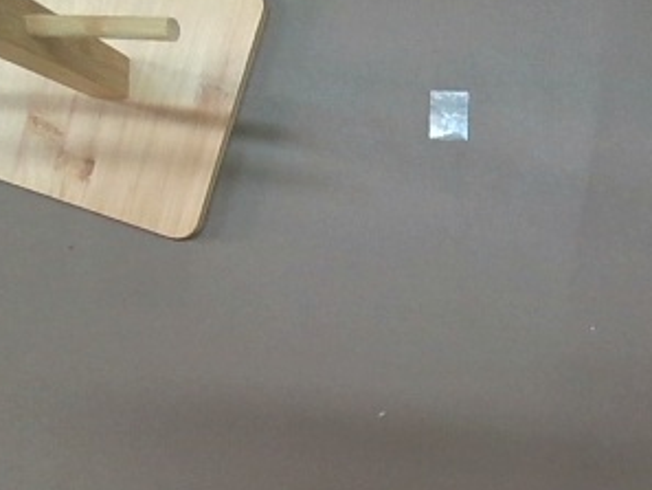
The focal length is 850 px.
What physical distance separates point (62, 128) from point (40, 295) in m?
0.10

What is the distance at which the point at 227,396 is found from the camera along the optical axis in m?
0.55

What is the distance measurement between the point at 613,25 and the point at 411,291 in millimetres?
206

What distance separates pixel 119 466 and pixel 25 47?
0.27 metres

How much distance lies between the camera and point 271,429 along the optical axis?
0.55 meters

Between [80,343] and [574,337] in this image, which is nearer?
[574,337]

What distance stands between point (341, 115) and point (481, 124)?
0.09 m

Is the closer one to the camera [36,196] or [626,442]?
[626,442]

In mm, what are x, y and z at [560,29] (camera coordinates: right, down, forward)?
(145, -132, 528)

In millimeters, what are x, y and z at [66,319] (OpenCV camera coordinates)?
(-161, 49, 568)

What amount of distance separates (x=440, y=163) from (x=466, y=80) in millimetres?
53

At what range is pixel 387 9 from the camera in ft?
1.78

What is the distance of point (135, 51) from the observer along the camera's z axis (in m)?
0.56

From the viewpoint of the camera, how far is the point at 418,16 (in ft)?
1.77

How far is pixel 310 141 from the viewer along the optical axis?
1.798ft

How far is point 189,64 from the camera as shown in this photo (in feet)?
1.81

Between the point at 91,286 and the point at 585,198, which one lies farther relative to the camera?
the point at 91,286

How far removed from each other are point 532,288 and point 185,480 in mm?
255

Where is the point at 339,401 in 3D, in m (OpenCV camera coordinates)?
(0.009, 0.100, 0.543)

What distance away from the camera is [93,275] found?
22.28 inches

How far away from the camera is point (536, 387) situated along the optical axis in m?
0.53
